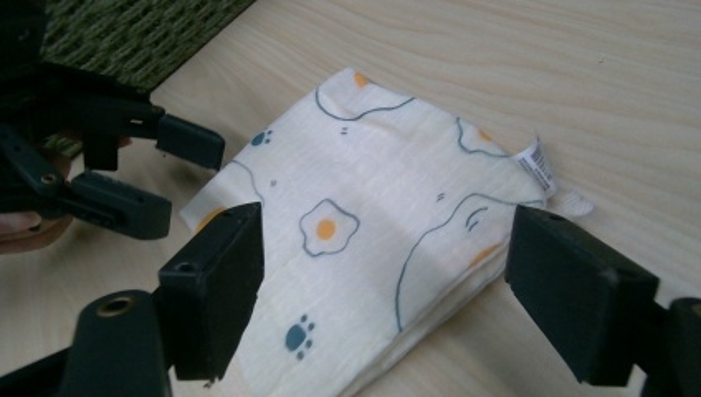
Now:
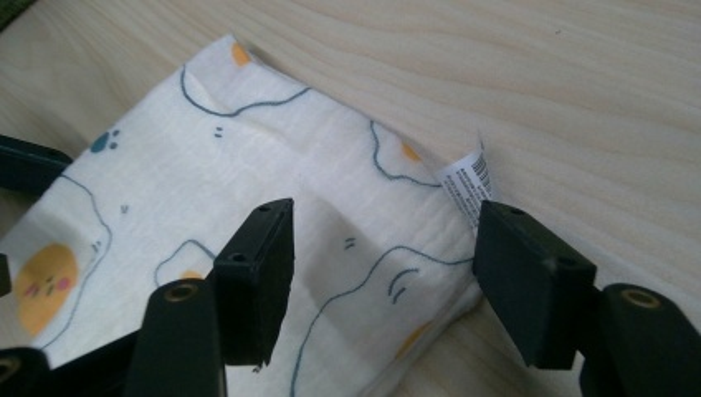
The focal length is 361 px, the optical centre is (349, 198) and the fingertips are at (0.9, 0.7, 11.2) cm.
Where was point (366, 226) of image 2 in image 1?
[452, 184]
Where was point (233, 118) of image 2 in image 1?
[356, 121]
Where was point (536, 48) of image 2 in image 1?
[583, 74]
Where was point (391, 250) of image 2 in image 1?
[467, 197]
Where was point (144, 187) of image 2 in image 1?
[288, 168]
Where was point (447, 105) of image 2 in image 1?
[511, 114]
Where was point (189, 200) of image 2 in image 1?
[324, 175]
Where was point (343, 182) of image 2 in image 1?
[436, 158]
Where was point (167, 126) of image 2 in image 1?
[306, 128]
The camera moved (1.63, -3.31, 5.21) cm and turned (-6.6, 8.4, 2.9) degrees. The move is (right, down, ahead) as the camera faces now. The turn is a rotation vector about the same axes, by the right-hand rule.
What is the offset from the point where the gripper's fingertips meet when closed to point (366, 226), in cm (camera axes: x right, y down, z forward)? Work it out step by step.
In image 1: (452, 184)
Lens distortion: small
With the camera's turn undone = (452, 184) rotated by (6.6, -8.4, -2.9) degrees = (396, 139)
Disparity in y = 139 − 226 = -87 px
Pixels from centre = 139 − 198 = -59 px
Depth = (focal length × move down − pixels from centre × move ahead) / disparity = (361 × (-3.31) − (-59) × 5.21) / (-87) = (-1194.91 − (-307.39)) / (-87) = -887.52 / (-87) = 10.2 cm
Right of the camera = (x − centre x) × depth / focal length = (366 − 349) × 10.2 / 361 = 0.5 cm
Down from the camera = (y − centre y) × depth / focal length = (226 − 198) × 10.2 / 361 = 0.8 cm
From the fingertips = (right, down, depth) − fingertips = (0.5, 0.8, 10.2) − (0.9, 0.7, 11.2) = (-0.4, 0.1, -1.0) cm
Is that point where the fingertips would close? yes
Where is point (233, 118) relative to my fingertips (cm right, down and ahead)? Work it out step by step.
In image 1: (356, 121)
Lens distortion: small
With the camera's turn undone = (356, 121) rotated by (6.6, -8.4, -2.9) degrees = (297, 76)
Disparity in x = 297 − 233 = 64 px
Pixels from centre = 297 − 349 = -52 px
Depth = (focal length × move right − pixels from centre × move ahead) / disparity = (361 × 1.63 − (-52) × 5.21) / 64 = (588.43 − (-270.92)) / 64 = 859.35 / 64 = 13.4 cm
Right of the camera = (x − centre x) × depth / focal length = (233 − 349) × 13.4 / 361 = -4.3 cm
Down from the camera = (y − centre y) × depth / focal length = (118 − 198) × 13.4 / 361 = -3.0 cm
From the fingertips = (right, down, depth) − fingertips = (-4.3, -3.0, 13.4) − (0.9, 0.7, 11.2) = (-5.2, -3.7, 2.2) cm
Is that point where the fingertips would close? no
